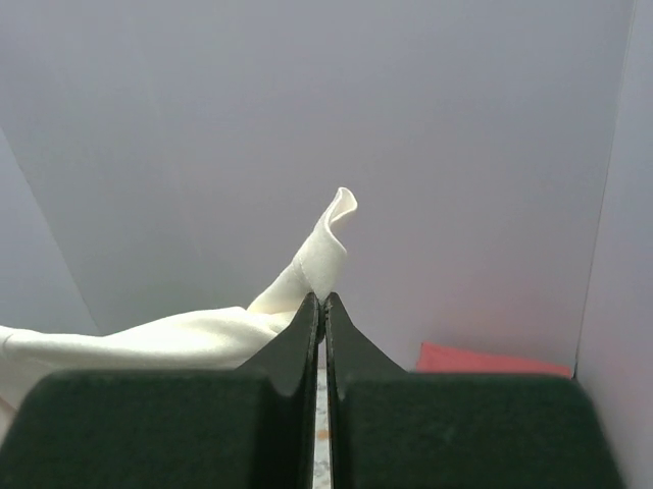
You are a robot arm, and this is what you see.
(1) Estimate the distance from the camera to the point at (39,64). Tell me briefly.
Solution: 813 mm, roughly.
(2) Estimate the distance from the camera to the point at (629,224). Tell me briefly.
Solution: 584 mm, roughly.
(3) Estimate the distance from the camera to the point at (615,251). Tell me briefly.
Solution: 629 mm, roughly.
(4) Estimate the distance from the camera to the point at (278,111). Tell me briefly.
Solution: 743 mm, roughly.
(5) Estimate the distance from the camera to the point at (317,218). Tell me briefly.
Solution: 820 mm, roughly.
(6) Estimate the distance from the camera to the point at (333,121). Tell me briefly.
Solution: 725 mm, roughly.
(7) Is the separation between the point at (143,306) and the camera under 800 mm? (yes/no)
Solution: No.
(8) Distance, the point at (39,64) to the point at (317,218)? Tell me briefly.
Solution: About 653 mm.
